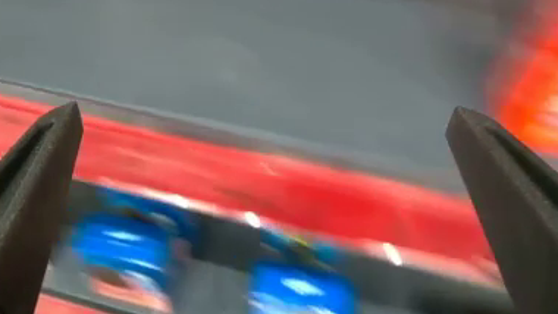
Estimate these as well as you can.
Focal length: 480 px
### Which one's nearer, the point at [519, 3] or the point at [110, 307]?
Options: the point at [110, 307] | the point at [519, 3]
the point at [519, 3]

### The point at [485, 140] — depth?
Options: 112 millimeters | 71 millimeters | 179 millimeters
112 millimeters

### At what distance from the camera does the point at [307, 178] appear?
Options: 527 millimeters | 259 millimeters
259 millimeters

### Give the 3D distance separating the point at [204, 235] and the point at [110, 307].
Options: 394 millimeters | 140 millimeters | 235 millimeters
140 millimeters

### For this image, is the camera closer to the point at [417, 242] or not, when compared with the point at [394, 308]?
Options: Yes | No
Yes

